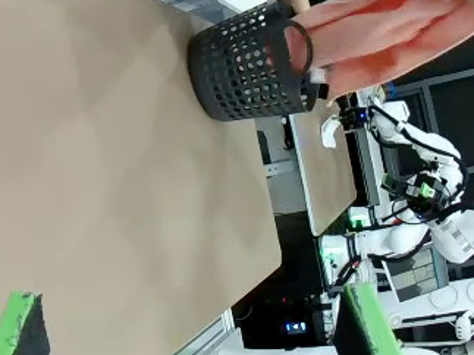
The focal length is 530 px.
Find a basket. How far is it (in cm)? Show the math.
Pixel: (242, 72)
Opposite edges: (236, 17), (268, 114)
Apparent size = √((268 − 236)² + (114 − 17)²) = 102 px
Physical size ≈ 19.5 cm
Depth = focal length × physical size ÷ apparent size = 530 × 19.5 ÷ 102 = 101.3 cm
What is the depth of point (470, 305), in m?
2.788
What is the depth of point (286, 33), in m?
0.933
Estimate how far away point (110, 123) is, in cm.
74.7
